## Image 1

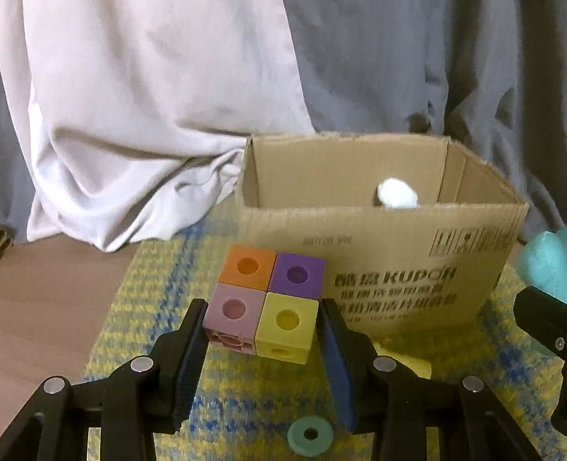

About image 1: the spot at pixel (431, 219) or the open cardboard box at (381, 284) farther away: the open cardboard box at (381, 284)
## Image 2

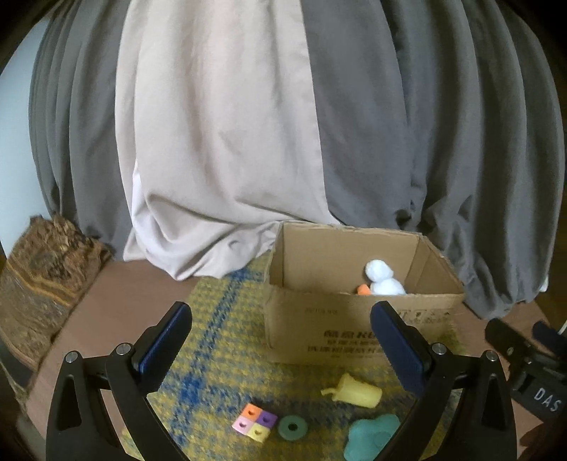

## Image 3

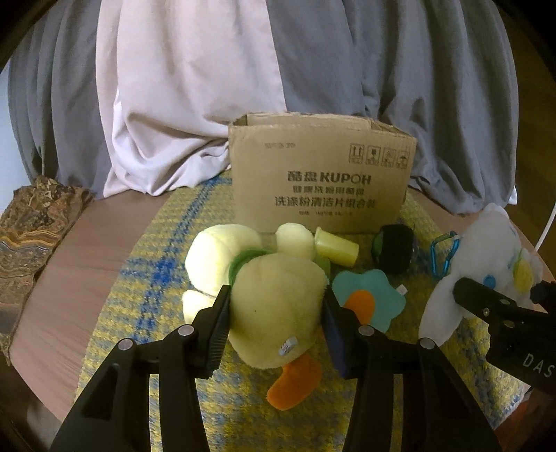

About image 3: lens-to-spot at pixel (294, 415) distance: 12.6 cm
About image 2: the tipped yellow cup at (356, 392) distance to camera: 20.2 cm
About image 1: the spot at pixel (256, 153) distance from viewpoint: 30.9 cm
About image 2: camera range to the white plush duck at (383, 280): 31.3 cm
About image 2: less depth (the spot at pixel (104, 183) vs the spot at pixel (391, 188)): the spot at pixel (391, 188)
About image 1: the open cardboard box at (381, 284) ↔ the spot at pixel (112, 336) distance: 26.9 cm
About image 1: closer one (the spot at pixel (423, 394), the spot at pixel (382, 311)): the spot at pixel (423, 394)
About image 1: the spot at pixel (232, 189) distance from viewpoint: 49.9 cm
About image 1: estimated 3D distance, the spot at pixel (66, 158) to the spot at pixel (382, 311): 39.4 cm
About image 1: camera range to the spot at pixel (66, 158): 31.4 cm
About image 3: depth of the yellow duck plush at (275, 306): 9.7 cm
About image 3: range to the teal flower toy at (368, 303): 11.0 cm
